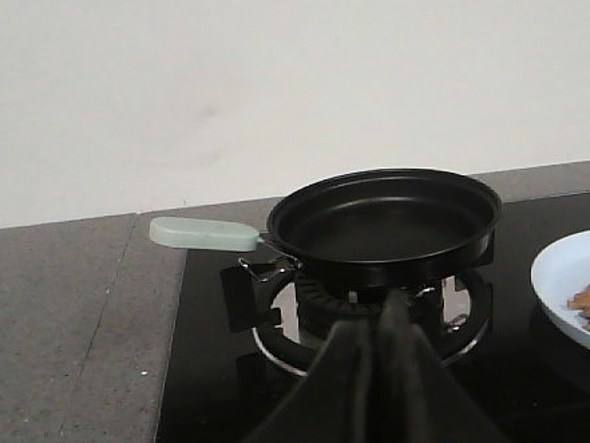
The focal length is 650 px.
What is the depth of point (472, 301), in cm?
48.9
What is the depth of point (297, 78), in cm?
68.8
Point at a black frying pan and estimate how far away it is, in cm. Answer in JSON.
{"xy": [377, 229], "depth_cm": 50.3}
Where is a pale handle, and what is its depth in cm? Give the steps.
Location: (170, 230)
Edge pixels: (149, 230), (259, 238)
Apparent span = sqrt((259 - 149)^2 + (238 - 230)^2) = 110 px
True span ≈ 6.3 cm
Depth = focal length * true span / apparent span = 650 * 6.3 / 110 = 37.2 cm
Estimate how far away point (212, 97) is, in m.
0.679
